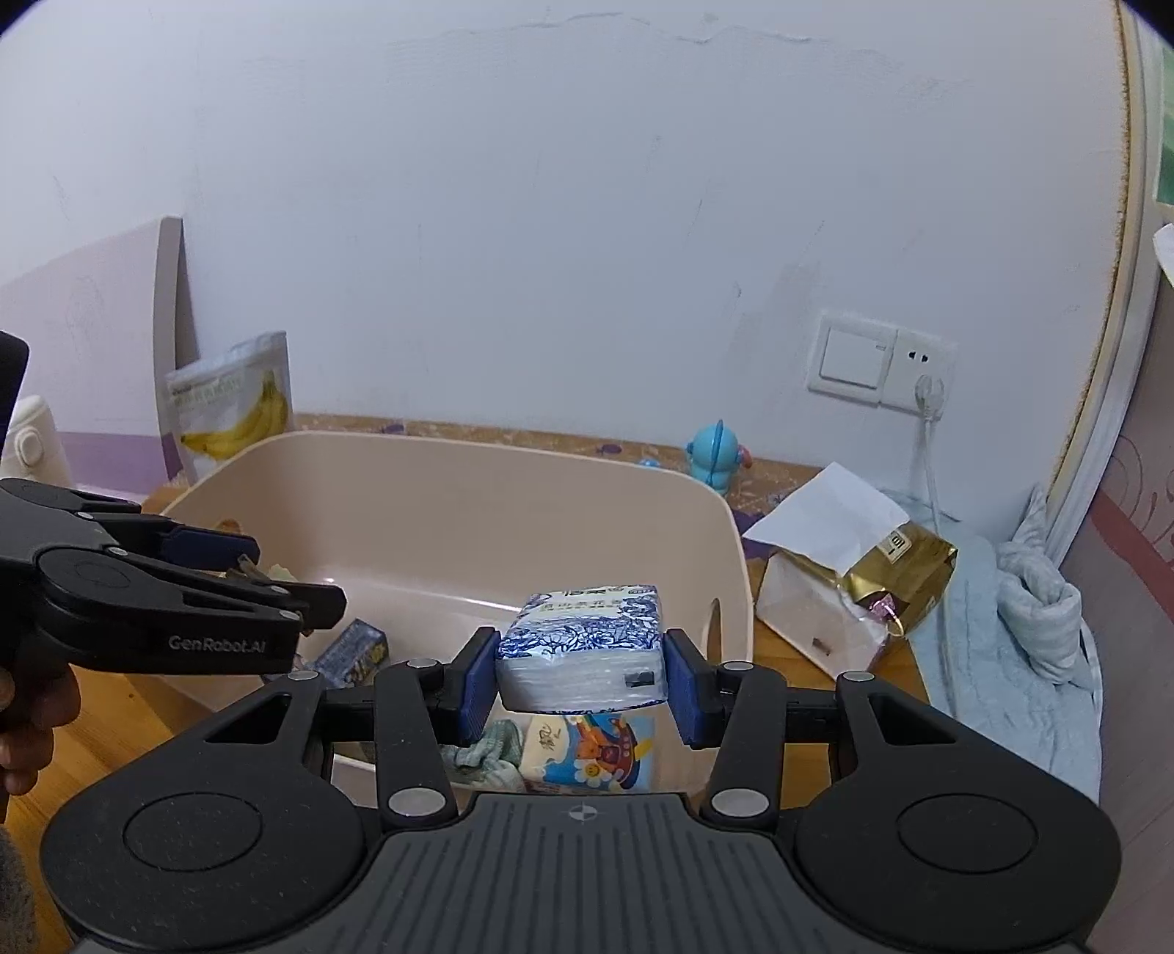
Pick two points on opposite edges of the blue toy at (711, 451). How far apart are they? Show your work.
True size ≈ 5.3 cm
Edge pixels: (692, 438), (738, 469)
Size in pixels = √((738 - 692)² + (469 - 438)²) = 55 px
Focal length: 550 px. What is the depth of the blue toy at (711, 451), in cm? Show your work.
Depth = focal length · true size / size in pixels = 550 · 5.3 / 55 = 53.0 cm
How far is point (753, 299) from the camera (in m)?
0.50
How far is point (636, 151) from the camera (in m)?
0.44
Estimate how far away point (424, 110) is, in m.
0.43
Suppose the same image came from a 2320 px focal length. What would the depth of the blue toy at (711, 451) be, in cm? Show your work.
Depth = focal length · true size / size in pixels = 2320 · 5.3 / 55 = 223.6 cm
